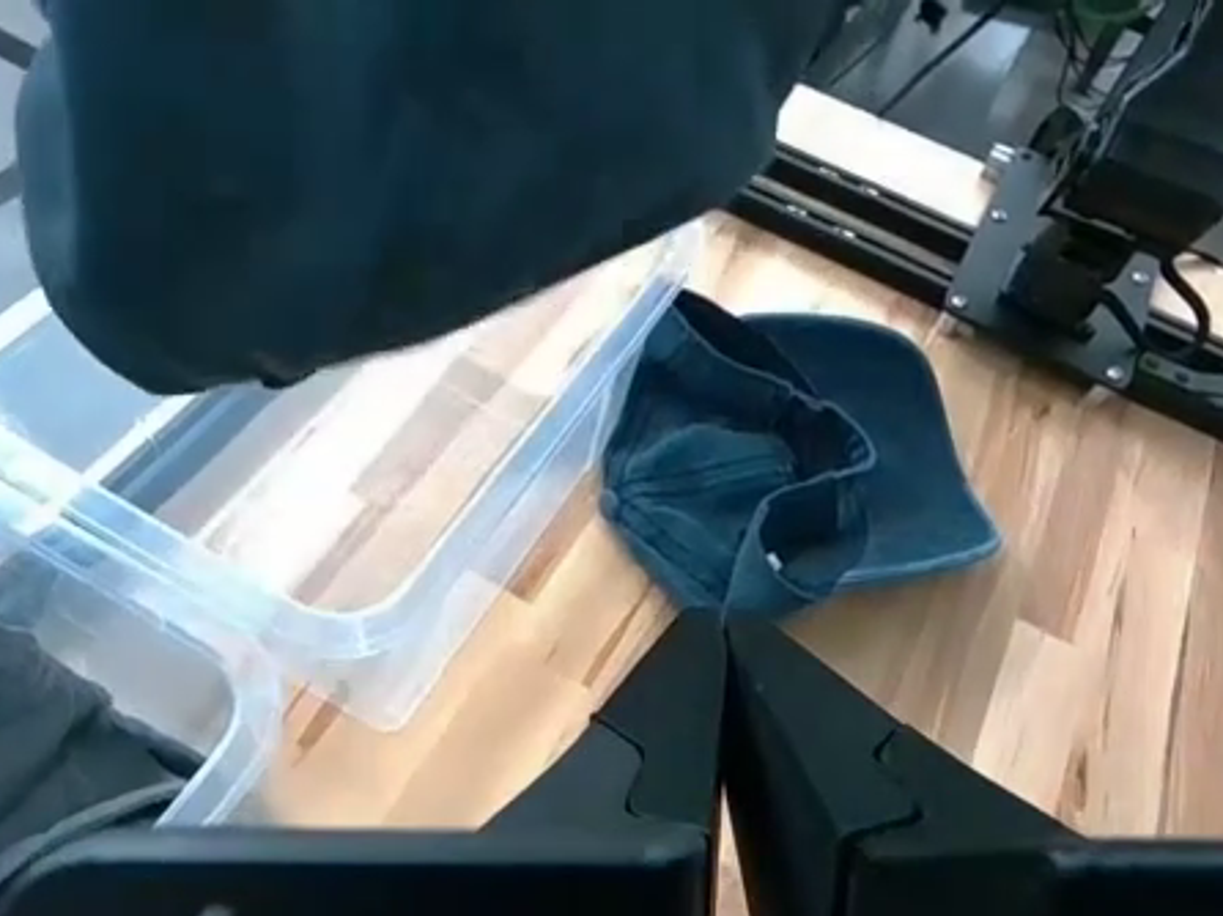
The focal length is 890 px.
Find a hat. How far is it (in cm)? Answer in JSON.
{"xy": [788, 495], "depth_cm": 45.0}
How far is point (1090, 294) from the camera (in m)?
0.56
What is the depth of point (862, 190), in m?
0.64
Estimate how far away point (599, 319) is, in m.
0.56
